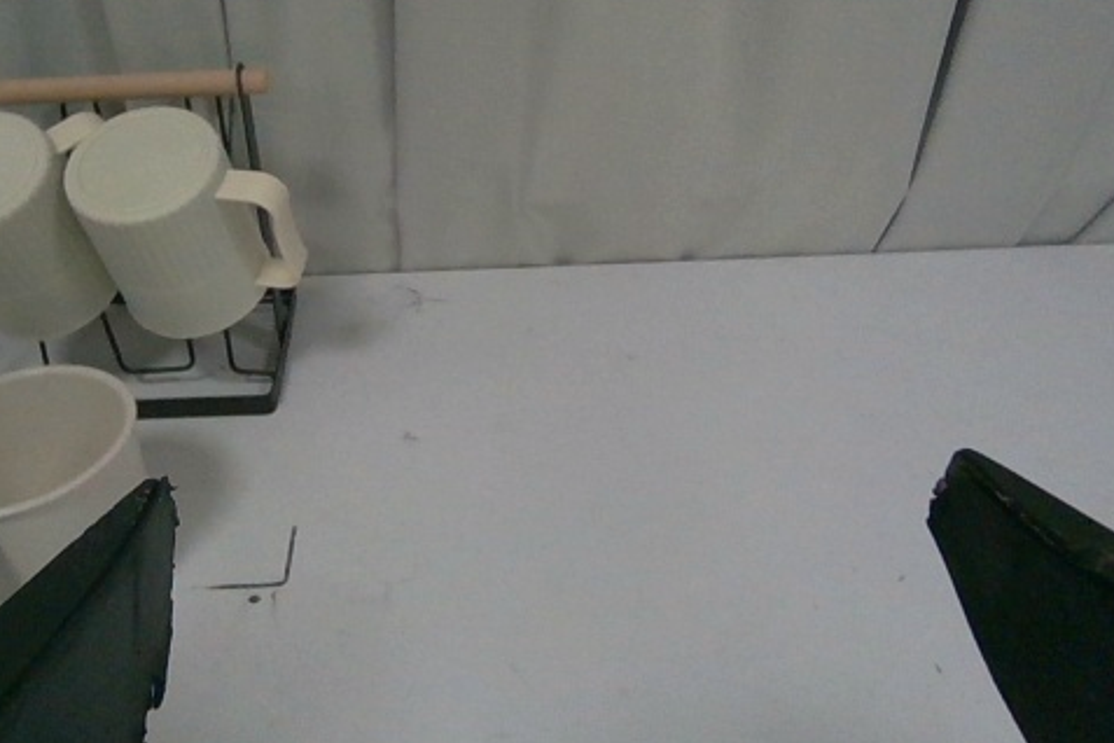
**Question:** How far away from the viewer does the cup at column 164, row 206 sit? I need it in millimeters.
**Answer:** Roughly 421 millimeters.

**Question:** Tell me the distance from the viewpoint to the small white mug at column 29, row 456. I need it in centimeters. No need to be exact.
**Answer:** Roughly 43 centimeters.

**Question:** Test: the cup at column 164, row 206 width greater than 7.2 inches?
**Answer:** No.

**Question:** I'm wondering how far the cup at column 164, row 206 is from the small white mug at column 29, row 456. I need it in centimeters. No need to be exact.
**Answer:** Roughly 13 centimeters.

